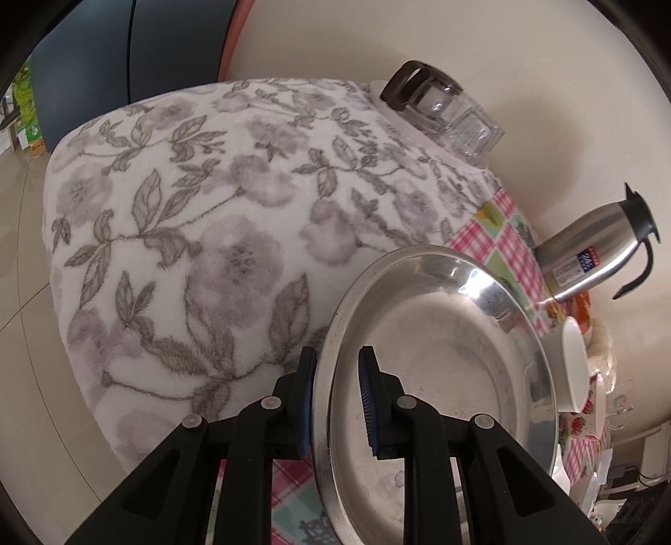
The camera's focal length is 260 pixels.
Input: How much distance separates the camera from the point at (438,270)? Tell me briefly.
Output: Relative to the camera, the point at (438,270) sits at a depth of 6.9in.
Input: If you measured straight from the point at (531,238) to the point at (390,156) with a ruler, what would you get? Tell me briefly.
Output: The actual distance between the point at (531,238) and the point at (390,156) is close to 13.6in.
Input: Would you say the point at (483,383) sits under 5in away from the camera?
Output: no
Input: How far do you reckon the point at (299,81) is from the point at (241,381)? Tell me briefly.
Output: distance from the point at (299,81) to the point at (241,381) is roughly 16.1in
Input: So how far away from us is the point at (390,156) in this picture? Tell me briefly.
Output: From the viewpoint of this photo, the point at (390,156) is 11.1in away.
